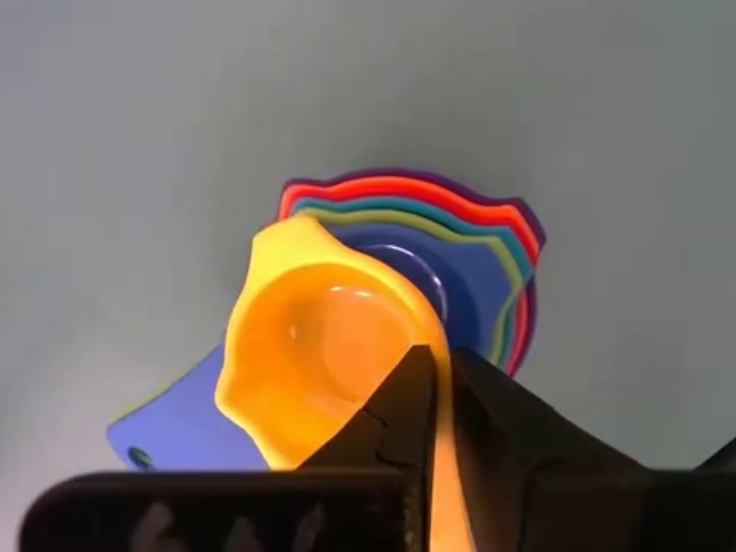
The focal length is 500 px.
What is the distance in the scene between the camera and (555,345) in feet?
0.656

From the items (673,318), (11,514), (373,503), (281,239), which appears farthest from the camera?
(11,514)

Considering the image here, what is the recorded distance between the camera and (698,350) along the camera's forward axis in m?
0.195

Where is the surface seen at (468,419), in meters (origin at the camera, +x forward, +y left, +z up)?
(0.082, -0.017, -0.024)

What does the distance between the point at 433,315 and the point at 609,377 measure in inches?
5.27

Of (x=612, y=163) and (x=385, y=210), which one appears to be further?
(x=612, y=163)

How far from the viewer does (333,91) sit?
0.584 feet

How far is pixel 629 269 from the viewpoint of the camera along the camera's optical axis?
18.8 centimetres

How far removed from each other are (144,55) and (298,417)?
0.140 m

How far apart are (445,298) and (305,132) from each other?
0.095 meters

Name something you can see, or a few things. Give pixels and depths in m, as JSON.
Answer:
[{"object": "yellow measuring cup", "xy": [318, 361], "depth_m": 0.128}]

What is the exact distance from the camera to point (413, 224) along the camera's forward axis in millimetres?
119

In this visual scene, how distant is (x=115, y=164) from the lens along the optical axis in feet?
0.628

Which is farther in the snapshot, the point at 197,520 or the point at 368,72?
the point at 368,72

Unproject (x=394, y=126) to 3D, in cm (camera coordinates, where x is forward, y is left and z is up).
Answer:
(18.0, -1.0, 5.4)

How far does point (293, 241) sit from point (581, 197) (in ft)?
0.389

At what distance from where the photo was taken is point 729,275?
0.186m

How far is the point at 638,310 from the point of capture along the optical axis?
0.631 feet
